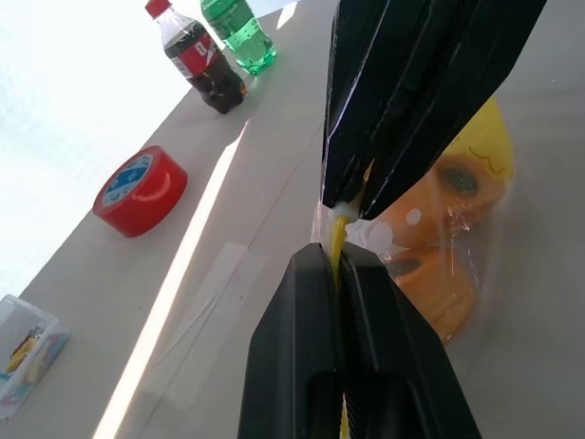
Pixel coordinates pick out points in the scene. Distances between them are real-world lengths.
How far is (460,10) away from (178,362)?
282mm

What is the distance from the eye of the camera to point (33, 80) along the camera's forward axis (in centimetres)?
69.7

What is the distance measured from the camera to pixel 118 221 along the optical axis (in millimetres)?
439

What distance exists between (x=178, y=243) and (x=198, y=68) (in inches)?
9.93

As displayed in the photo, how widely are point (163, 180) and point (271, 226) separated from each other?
0.194 metres

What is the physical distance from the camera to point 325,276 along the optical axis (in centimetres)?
7.3

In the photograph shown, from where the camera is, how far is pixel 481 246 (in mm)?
190

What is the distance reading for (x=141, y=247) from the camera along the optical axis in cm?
43.5

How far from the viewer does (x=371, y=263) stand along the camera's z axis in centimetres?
7.3

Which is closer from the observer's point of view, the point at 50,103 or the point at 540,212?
the point at 540,212

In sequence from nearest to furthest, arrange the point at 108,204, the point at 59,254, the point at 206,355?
the point at 206,355 < the point at 108,204 < the point at 59,254

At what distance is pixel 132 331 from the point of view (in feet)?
1.106

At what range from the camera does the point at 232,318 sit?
274mm

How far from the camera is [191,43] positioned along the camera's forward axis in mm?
484

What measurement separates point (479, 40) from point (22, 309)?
1.706 feet

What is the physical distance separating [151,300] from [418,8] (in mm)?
347

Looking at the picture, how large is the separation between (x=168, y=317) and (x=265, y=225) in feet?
0.376

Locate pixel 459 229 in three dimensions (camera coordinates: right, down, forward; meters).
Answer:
(0.086, 0.005, 0.193)

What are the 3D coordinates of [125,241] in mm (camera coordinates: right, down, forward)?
(-207, 28, 465)

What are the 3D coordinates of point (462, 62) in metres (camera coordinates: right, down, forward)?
(0.029, -0.026, 0.063)

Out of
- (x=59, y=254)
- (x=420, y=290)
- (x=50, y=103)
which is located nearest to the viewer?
(x=420, y=290)

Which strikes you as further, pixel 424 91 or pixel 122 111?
pixel 122 111

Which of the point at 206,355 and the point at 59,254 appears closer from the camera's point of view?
the point at 206,355
